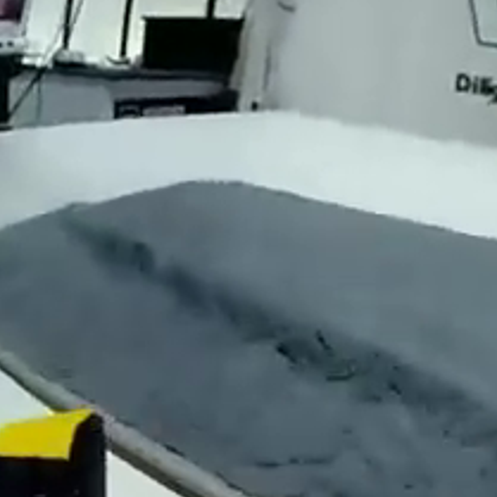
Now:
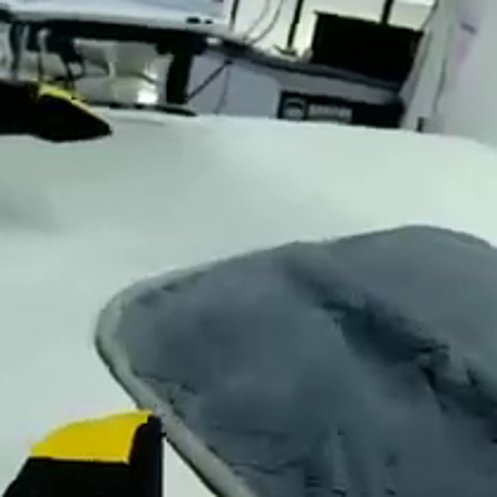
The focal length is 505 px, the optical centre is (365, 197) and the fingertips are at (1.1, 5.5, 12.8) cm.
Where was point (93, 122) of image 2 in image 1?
out of view
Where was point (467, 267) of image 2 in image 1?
[222, 204]
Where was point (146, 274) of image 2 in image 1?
out of view
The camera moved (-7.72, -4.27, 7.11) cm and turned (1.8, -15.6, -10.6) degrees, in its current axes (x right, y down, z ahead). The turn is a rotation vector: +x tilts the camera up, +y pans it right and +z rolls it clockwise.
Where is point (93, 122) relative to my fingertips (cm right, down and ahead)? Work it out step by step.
Match in image 1: out of view, so can't triangulate
Estimated depth ≈ 24.9 cm
Right of the camera ≈ -15.1 cm
Down from the camera ≈ -4.2 cm
From the fingertips = (right, down, depth) − fingertips = (-15.1, -4.2, 24.9) − (1.1, 5.5, 12.8) = (-16.2, -9.7, 12.1) cm
Between the fingers? no
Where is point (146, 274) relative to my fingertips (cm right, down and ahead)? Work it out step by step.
Match in image 1: out of view, so can't triangulate
Estimated depth ≈ 23.8 cm
Right of the camera ≈ -11.2 cm
Down from the camera ≈ 3.9 cm
From the fingertips = (right, down, depth) − fingertips = (-11.2, 3.9, 23.8) − (1.1, 5.5, 12.8) = (-12.3, -1.6, 11.0) cm
Between the fingers? no
